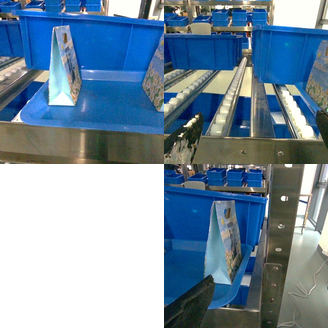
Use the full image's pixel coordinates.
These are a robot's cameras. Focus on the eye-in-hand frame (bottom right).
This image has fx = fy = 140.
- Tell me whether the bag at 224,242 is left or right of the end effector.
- Left.
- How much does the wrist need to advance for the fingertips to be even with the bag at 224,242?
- Roughly 13.6 cm.
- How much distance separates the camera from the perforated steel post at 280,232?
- Roughly 25.7 cm.
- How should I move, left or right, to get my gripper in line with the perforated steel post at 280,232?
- Right.
